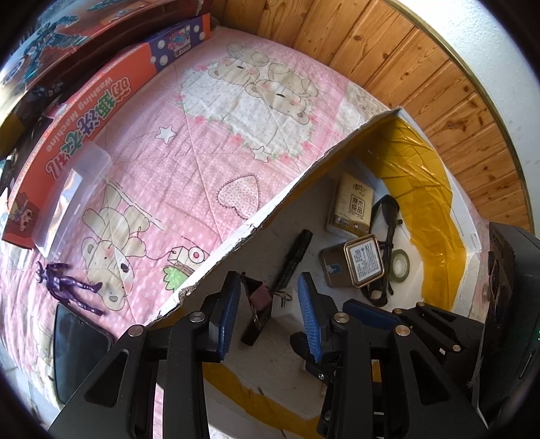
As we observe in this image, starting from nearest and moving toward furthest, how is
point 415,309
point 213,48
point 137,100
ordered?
point 415,309
point 137,100
point 213,48

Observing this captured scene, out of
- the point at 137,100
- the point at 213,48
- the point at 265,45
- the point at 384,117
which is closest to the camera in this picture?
the point at 384,117

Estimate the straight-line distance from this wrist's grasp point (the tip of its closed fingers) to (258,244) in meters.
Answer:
0.085

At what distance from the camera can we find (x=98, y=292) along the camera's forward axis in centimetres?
15.6

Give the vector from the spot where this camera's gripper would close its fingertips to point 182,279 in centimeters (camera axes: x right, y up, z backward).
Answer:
(-8.3, -2.0, -5.7)

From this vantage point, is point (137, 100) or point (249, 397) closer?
point (249, 397)

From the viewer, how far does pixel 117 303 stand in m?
0.162

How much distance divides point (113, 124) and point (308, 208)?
0.283 m

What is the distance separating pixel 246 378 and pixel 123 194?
9.42 inches

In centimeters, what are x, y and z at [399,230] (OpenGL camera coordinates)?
(20.0, -1.1, -26.8)

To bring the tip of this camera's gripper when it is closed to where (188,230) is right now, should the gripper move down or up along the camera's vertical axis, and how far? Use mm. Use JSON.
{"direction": "up", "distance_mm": 28}

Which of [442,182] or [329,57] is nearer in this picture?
[442,182]

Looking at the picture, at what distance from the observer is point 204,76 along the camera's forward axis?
253 mm

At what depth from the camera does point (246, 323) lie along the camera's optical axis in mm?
191

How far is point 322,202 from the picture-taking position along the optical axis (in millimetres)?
245

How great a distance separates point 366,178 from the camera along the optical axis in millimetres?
271

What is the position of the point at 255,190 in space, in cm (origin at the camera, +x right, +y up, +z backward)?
(-1.2, 3.7, -22.9)

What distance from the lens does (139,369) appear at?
4.7 centimetres

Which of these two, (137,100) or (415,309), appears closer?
(415,309)

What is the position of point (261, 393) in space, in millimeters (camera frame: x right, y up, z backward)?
(-7, -185, -171)

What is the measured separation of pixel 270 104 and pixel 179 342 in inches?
11.75

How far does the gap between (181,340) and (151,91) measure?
0.318 m

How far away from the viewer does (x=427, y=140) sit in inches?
6.58

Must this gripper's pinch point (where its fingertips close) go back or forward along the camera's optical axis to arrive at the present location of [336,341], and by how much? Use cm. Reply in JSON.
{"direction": "back", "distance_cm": 6.2}

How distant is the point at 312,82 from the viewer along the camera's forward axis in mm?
305

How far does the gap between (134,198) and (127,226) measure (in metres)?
0.032

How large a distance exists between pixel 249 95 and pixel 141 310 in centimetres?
30.6
